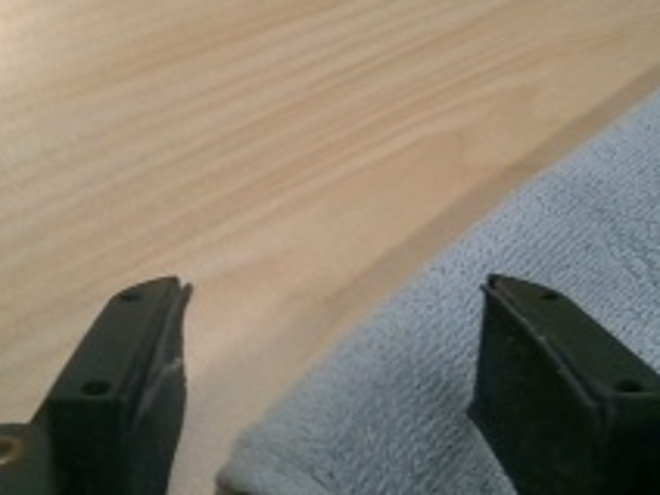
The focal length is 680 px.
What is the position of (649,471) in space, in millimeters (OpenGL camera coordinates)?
(33, -23, -72)

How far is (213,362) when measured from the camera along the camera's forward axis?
0.132 meters

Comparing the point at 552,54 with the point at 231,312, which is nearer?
the point at 231,312

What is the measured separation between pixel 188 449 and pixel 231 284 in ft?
0.129

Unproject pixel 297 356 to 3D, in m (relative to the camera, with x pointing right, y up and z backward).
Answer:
(-0.007, -0.023, -0.139)

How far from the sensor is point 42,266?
0.433ft

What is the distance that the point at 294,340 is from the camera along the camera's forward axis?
0.462 ft

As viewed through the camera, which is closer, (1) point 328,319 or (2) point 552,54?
(1) point 328,319

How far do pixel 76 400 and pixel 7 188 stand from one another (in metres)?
0.090

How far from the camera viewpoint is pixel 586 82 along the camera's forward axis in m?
0.237

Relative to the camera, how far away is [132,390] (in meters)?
0.072

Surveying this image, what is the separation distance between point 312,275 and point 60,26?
96 millimetres

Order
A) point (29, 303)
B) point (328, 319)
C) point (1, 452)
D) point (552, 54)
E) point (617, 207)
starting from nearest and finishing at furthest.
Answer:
point (1, 452) → point (29, 303) → point (328, 319) → point (617, 207) → point (552, 54)

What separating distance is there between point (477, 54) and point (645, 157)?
68 mm

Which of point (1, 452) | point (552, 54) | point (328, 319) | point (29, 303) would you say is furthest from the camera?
point (552, 54)

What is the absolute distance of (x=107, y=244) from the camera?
0.140 metres

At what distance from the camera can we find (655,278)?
0.161 metres

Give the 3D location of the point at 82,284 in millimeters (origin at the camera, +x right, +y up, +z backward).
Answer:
(-50, -8, -133)

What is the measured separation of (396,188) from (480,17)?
0.319ft

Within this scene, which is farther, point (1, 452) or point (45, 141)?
point (45, 141)

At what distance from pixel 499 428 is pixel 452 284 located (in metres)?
0.036

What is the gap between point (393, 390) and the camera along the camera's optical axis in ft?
0.335

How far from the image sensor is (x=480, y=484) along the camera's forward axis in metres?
0.100
